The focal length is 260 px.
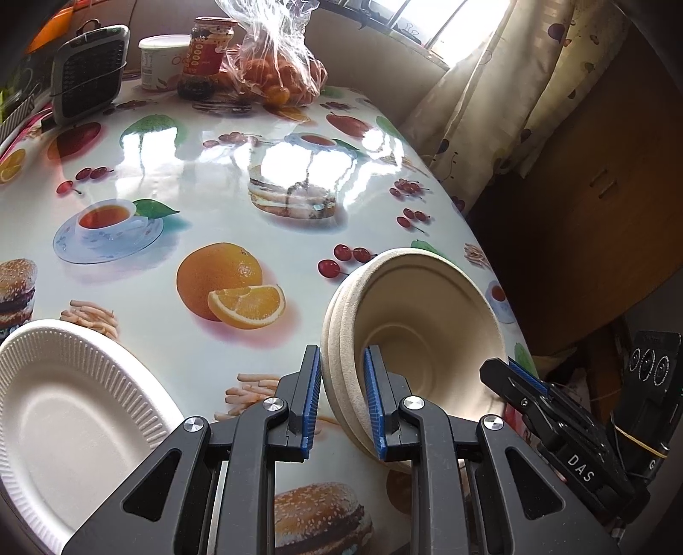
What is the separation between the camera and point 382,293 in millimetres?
161

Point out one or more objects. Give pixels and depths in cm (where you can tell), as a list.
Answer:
- curtain [490,98]: 40.1 cm
- table [205,179]: 21.1 cm
- small grey fan [89,71]
- red-labelled jar [209,56]
- white foam plate [71,419]
- white tub [160,59]

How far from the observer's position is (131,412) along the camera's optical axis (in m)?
0.09

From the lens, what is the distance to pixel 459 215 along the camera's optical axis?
1.277ft

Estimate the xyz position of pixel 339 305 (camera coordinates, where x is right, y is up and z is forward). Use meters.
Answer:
(0.000, -0.008, 0.120)

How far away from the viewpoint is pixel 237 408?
14.0 centimetres

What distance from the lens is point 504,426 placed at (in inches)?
2.38

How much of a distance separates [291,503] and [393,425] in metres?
0.12

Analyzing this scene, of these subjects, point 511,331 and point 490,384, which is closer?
point 490,384

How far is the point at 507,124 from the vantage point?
1.389 feet

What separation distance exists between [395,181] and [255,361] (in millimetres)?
317

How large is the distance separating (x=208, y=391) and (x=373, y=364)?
0.343 ft

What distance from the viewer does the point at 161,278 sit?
15.4 centimetres

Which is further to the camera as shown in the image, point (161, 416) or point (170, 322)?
point (170, 322)

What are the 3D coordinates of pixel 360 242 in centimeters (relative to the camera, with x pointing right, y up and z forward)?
(2.1, 4.4, 25.8)

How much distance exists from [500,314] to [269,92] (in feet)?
1.55

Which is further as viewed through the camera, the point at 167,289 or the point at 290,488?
the point at 167,289

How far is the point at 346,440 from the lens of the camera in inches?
6.20
